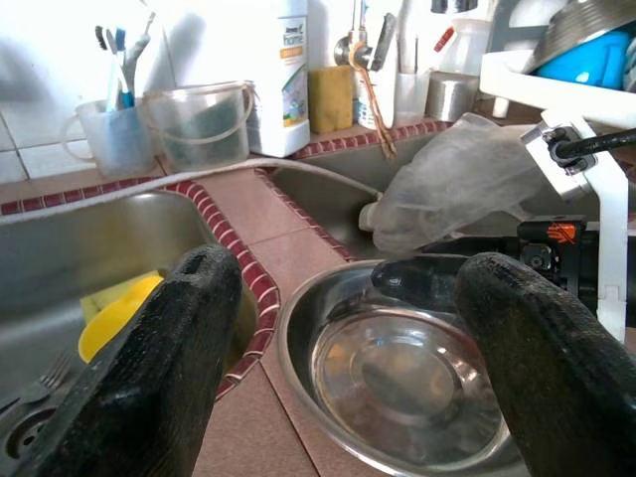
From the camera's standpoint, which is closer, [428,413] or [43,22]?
[428,413]

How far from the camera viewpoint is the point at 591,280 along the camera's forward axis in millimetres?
177

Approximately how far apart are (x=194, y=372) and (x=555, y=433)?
0.06 metres

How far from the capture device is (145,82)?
1.649 ft

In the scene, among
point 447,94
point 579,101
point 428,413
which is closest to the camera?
point 428,413

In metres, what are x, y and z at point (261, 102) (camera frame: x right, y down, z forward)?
(-0.075, -0.168, 0.500)

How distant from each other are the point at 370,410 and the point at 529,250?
4.61 inches

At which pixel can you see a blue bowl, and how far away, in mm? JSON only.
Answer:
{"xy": [592, 57], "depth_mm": 599}

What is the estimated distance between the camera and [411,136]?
2.112 feet

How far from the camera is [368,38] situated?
1.881ft

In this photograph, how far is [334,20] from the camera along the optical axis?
0.59 meters

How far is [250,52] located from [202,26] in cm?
8.7

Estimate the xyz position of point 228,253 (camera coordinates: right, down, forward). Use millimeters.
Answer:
(-23, 4, 97)

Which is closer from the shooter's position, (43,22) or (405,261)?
(405,261)

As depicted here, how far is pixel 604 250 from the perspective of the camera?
16.8cm

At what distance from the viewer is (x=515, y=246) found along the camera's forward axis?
0.670 ft

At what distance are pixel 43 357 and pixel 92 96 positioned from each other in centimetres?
31.0

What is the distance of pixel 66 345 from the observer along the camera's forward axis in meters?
0.46
